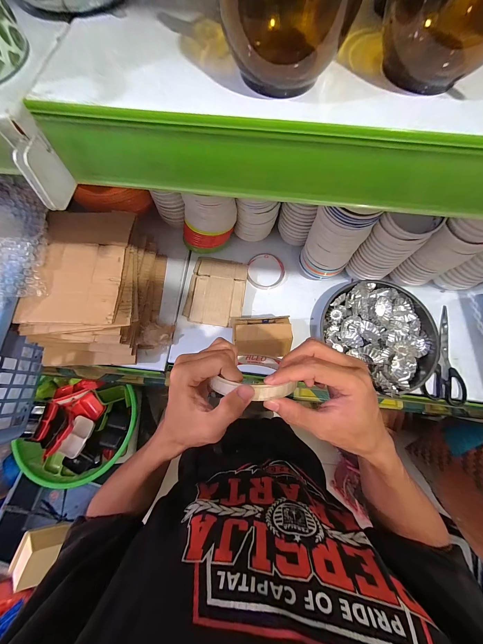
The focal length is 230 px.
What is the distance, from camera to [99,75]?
13.2 centimetres

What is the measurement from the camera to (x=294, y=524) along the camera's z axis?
0.829ft

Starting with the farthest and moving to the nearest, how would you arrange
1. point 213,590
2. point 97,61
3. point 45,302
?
point 45,302, point 213,590, point 97,61

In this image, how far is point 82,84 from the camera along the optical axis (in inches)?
5.11

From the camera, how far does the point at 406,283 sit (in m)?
0.478

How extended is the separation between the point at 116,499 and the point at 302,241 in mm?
505

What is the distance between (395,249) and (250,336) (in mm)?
273

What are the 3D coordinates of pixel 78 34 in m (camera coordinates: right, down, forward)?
(-0.105, -0.185, 0.147)

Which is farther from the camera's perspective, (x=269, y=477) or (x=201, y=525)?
(x=269, y=477)

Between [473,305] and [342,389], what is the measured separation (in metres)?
0.517

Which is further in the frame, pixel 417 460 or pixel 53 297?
pixel 417 460

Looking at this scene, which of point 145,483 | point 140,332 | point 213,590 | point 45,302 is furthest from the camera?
point 140,332

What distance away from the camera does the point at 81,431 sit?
64.3cm

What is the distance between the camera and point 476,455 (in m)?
0.483

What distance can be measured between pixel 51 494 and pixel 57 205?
1.208m

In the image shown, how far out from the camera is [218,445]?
45.9cm

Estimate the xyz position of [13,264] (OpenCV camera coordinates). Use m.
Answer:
(-0.320, -0.081, 0.320)

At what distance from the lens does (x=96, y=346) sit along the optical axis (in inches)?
15.66

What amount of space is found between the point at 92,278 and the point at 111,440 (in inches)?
22.15

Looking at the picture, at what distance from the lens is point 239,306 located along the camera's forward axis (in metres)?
0.446

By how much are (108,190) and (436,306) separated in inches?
26.90

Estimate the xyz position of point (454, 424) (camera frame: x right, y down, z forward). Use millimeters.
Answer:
(558, 269, 599)
